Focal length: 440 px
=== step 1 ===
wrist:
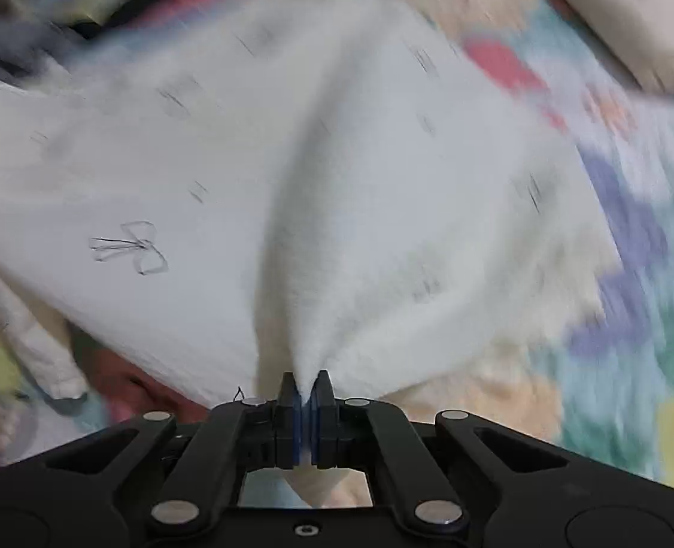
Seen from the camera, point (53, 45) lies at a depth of 49cm.
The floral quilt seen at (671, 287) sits 23cm from the camera.
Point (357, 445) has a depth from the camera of 10cm.
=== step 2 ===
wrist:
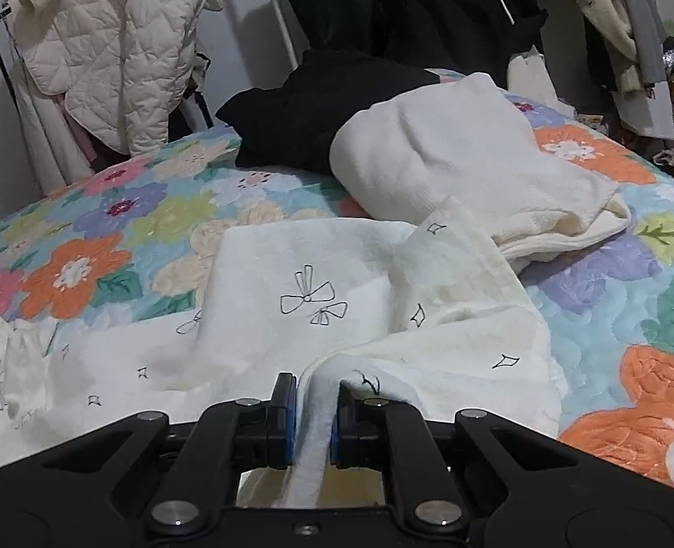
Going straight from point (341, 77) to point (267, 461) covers 56cm.
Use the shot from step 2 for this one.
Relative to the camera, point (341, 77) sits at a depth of 56cm.
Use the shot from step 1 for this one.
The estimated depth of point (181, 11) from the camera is 49cm.
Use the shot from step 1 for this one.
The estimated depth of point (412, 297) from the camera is 16cm.
